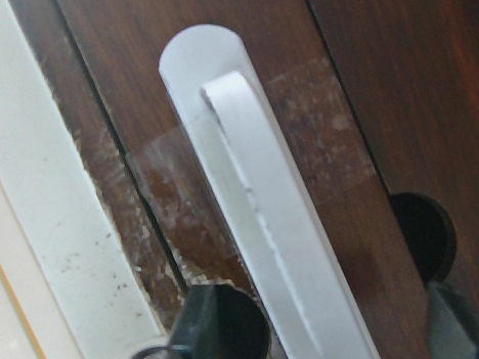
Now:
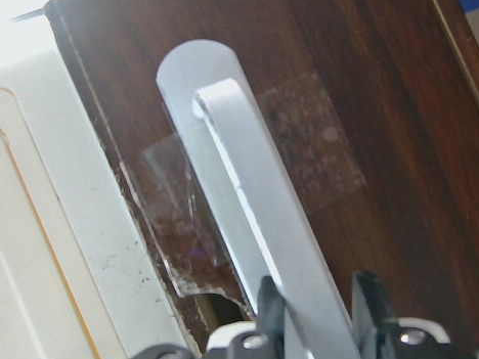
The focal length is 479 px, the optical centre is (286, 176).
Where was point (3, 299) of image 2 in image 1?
out of view
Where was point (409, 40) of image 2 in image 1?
out of view
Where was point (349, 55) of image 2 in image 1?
out of view
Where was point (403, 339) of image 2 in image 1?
on the gripper
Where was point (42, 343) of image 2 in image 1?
out of view
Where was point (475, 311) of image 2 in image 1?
out of view
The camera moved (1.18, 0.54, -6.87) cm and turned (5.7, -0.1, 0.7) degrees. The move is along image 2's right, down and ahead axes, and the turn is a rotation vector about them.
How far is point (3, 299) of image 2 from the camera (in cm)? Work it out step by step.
In image 1: out of view, so can't triangulate
Depth ≈ 21.8 cm
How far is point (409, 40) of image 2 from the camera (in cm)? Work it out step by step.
In image 1: out of view, so can't triangulate
Depth ≈ 25.8 cm
